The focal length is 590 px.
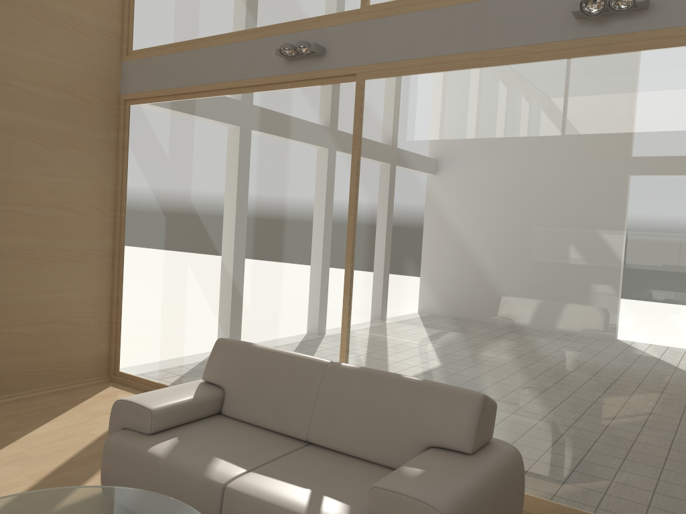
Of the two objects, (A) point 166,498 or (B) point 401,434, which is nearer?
(A) point 166,498

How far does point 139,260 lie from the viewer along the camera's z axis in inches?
214

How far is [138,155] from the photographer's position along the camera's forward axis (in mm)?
5447

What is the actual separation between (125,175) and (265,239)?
6.01ft

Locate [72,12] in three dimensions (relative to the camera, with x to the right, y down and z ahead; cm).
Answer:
(-232, -210, 510)

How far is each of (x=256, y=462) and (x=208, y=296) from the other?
7.49ft

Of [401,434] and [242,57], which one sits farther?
[242,57]

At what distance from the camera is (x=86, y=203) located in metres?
5.34

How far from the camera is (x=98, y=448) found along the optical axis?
400 cm

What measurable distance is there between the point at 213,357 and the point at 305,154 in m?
1.62

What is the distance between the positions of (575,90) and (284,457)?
251cm

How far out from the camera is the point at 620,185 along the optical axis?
10.4 feet

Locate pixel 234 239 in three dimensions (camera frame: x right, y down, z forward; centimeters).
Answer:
(-88, -14, 478)

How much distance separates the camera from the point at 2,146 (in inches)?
185

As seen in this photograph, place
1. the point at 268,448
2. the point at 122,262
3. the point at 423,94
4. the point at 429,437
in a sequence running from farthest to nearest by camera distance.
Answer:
the point at 122,262, the point at 423,94, the point at 268,448, the point at 429,437

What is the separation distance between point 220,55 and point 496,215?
268 cm

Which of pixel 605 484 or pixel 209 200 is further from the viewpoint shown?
pixel 209 200

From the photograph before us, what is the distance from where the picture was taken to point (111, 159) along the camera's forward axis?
552 centimetres

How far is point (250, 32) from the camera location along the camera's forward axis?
15.3 feet

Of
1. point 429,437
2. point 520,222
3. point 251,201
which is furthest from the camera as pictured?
point 251,201

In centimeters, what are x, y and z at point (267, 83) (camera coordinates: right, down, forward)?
(-58, -133, 455)

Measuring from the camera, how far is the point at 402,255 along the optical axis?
3896 millimetres

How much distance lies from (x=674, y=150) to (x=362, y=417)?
209cm
